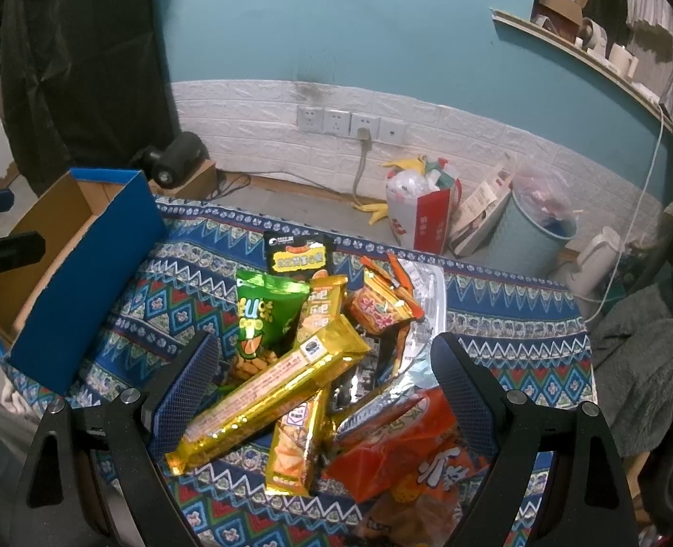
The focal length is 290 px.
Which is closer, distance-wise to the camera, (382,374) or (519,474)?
(519,474)

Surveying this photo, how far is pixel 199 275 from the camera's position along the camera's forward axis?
1.132ft

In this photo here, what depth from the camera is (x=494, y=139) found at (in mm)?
695

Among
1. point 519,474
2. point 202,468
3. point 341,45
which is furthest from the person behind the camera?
point 341,45

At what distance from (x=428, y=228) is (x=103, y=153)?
39.35 inches

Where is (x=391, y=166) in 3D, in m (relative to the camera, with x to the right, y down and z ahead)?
(0.155, -0.295, 0.768)

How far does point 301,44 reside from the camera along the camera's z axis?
629mm

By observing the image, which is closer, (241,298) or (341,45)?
(241,298)

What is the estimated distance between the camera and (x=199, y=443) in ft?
0.667

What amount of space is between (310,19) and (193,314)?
0.771 metres

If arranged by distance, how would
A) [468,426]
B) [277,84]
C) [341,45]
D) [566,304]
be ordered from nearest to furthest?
[468,426], [566,304], [341,45], [277,84]

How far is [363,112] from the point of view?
75.9 cm

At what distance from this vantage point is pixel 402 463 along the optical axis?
0.199 m

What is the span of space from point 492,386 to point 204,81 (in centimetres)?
108.2

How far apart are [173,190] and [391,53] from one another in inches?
31.72

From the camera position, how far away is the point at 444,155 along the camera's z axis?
0.793 metres

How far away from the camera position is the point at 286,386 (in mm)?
223

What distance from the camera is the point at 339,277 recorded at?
1.017 feet

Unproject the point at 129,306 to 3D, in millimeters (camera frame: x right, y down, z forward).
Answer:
(-266, 46, 308)

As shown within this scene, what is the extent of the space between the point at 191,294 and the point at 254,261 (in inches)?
3.68

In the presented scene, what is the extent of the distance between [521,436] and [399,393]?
7.77 inches

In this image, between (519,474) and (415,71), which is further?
(415,71)

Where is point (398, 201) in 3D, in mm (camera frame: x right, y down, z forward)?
(160, -181, 723)
